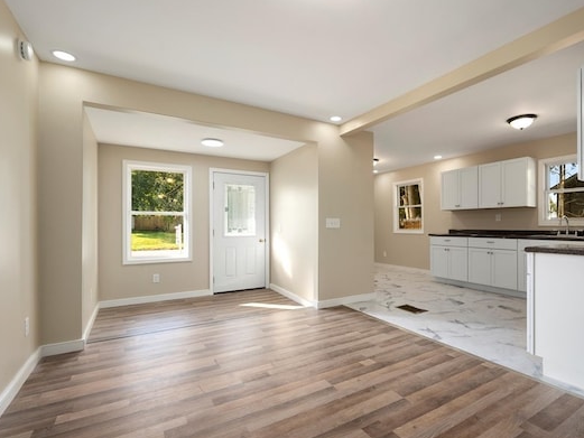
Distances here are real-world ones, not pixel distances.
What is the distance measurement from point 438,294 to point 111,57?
5239mm

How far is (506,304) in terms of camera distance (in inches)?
159

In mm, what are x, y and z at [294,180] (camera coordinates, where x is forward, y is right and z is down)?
(4831, 57, -614)

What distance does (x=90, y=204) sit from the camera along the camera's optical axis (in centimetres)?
379

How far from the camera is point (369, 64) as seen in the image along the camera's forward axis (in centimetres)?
266

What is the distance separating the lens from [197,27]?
7.48ft

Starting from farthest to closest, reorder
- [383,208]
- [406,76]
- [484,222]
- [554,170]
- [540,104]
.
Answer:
1. [383,208]
2. [484,222]
3. [554,170]
4. [540,104]
5. [406,76]

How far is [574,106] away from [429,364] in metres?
3.64

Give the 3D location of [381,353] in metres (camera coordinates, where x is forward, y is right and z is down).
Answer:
(2.61, 0.83, 1.23)

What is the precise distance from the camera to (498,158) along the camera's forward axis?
17.6 ft

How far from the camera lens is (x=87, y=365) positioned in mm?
2608

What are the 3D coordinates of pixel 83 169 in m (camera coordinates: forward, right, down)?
(3.02, -1.98, -0.47)

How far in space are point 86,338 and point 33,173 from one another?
5.56ft

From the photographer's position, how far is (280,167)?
5314 millimetres

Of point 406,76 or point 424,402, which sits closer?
point 424,402

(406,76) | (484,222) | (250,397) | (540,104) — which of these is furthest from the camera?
(484,222)

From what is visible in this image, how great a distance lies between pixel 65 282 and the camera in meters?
2.86

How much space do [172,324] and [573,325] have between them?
3.89 metres

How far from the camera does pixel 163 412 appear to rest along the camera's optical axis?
190cm

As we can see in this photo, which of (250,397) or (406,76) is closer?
(250,397)

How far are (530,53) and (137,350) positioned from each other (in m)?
4.20

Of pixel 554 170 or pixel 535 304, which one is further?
pixel 554 170

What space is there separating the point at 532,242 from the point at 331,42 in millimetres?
4201
